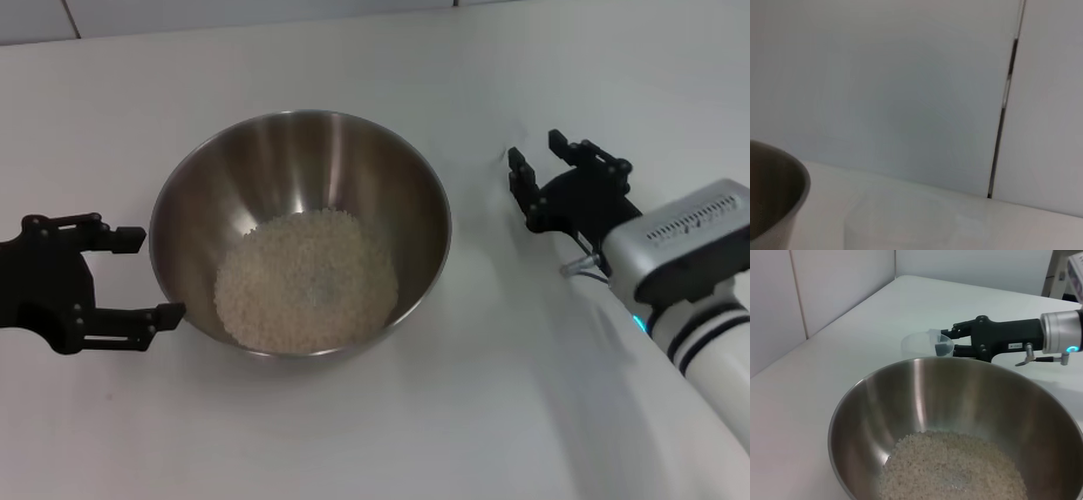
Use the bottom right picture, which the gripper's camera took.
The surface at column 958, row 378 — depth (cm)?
38.3 cm
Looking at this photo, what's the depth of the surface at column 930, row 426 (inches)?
15.4 in
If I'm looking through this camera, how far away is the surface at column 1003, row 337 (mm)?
421 mm
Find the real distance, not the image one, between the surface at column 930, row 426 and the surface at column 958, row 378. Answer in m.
0.068 m
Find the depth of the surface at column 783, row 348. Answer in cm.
52.5 cm
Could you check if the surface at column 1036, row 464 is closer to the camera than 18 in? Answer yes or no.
yes
